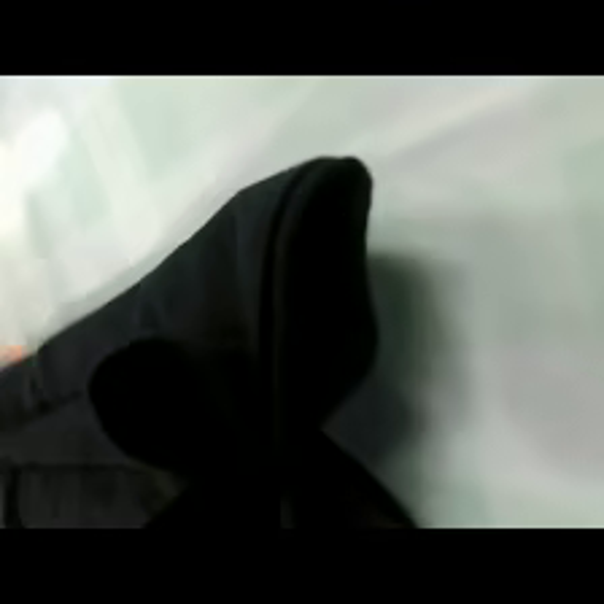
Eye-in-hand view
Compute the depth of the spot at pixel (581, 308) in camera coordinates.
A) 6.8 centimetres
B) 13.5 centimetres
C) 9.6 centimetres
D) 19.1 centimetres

B) 13.5 centimetres

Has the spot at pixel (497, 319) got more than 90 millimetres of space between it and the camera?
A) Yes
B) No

A) Yes

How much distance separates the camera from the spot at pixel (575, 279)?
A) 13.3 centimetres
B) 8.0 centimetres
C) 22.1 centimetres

A) 13.3 centimetres

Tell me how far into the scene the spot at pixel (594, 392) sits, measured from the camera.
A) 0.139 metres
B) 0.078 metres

A) 0.139 metres

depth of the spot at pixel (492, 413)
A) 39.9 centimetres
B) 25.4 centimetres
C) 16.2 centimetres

C) 16.2 centimetres

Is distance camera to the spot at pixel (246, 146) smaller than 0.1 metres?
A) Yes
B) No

B) No

